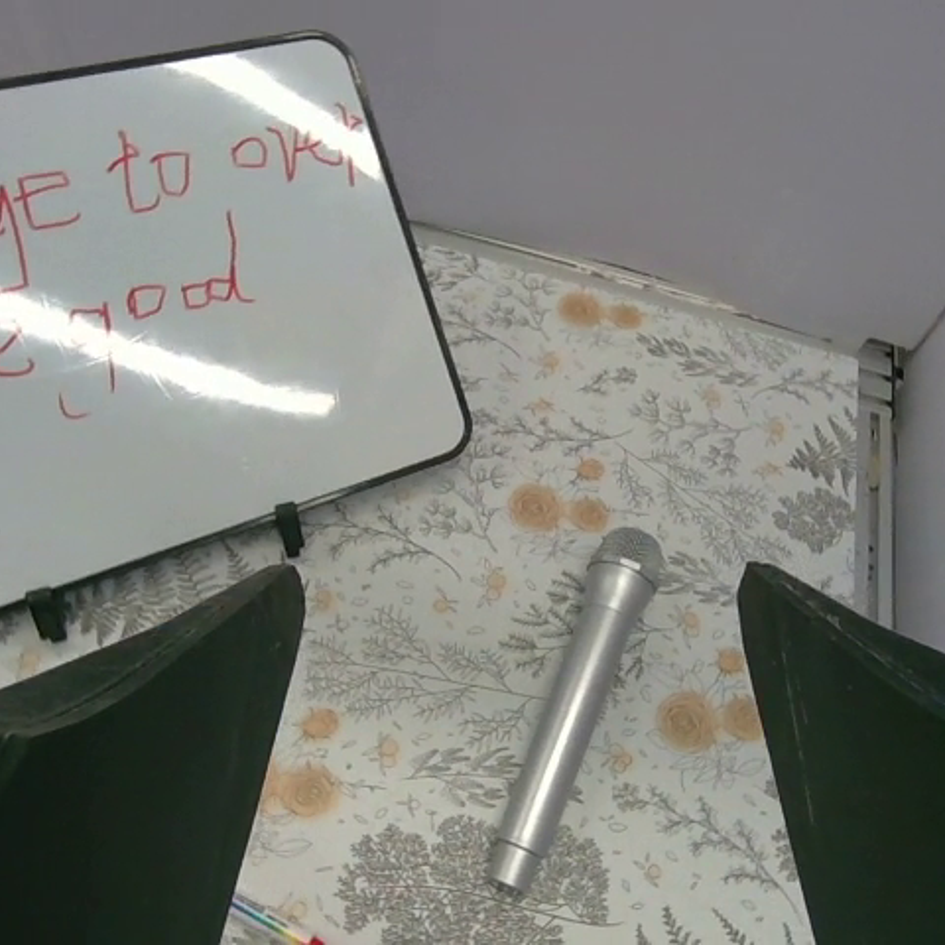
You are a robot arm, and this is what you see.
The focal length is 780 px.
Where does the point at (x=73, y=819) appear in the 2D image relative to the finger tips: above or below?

The point at (x=73, y=819) appears below the finger tips in the 2D image.

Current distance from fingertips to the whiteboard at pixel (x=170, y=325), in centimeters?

Close to 41.8 cm.

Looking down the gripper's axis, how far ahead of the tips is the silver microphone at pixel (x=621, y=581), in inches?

7.6 in in the pointing direction.

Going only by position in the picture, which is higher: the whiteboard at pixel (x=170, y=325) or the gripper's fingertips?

The whiteboard at pixel (x=170, y=325) is higher in the picture.

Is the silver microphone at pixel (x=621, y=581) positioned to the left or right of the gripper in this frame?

Hmm, right.

